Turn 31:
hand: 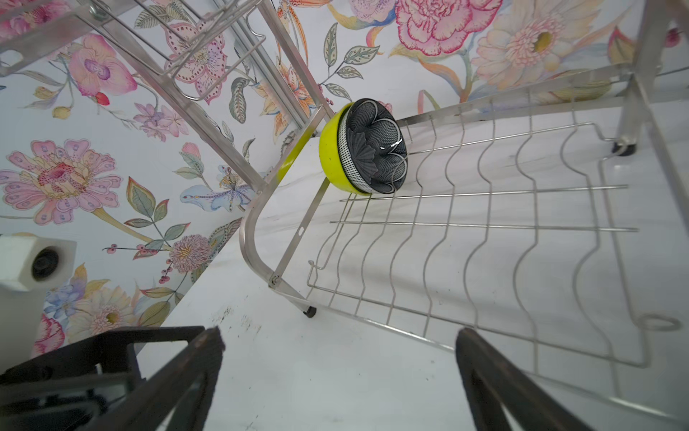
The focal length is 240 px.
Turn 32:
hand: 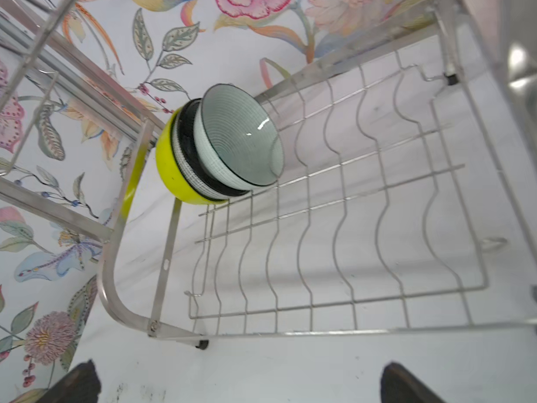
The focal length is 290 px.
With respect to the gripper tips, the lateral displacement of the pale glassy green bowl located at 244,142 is 14 mm to the right.
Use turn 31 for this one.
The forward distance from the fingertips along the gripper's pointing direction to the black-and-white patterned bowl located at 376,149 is 282 mm.
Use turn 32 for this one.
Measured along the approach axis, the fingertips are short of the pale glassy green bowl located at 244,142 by 260 mm.
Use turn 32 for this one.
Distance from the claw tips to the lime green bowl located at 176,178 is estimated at 232 mm.
